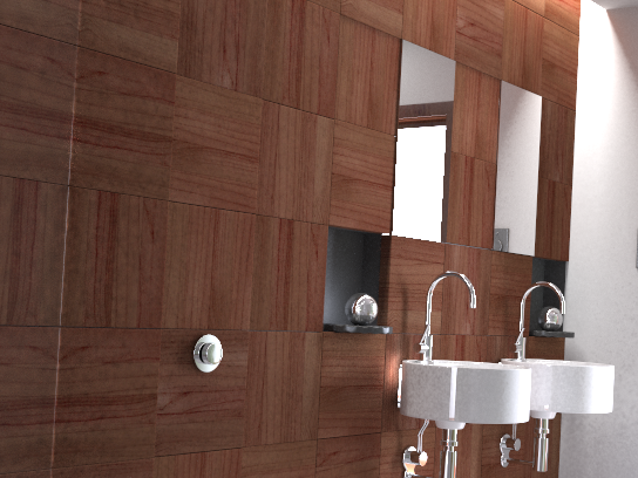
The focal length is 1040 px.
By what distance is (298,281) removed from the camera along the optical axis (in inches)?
75.9

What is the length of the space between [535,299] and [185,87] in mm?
922

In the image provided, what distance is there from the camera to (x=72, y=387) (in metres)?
2.33

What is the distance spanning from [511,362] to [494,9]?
58 centimetres

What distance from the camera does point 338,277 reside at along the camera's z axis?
73.5 inches

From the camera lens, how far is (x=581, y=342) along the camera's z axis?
1.55 m

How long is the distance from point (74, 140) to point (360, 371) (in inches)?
37.9

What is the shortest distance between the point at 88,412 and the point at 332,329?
2.31 ft

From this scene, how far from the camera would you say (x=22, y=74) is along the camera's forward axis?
2.30 meters

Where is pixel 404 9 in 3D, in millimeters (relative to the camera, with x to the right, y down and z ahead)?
(149, -399, 1822)

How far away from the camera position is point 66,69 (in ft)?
7.83

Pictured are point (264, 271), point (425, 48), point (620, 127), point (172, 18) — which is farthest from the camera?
point (172, 18)

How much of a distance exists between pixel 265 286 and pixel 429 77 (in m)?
0.51

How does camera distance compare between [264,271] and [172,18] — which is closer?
[264,271]

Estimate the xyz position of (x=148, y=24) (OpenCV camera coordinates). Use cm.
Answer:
(-36, -46, 226)

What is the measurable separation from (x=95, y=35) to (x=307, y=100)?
2.19ft

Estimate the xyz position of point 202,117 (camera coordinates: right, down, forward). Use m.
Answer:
(-0.23, -0.24, 2.13)

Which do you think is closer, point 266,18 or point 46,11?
point 266,18

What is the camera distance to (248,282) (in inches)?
79.1

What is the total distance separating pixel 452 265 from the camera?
171cm

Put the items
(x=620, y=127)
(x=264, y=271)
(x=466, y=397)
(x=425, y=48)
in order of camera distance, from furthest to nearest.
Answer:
1. (x=264, y=271)
2. (x=425, y=48)
3. (x=466, y=397)
4. (x=620, y=127)

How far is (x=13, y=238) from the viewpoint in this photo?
228 centimetres

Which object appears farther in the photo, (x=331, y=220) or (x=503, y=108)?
(x=331, y=220)
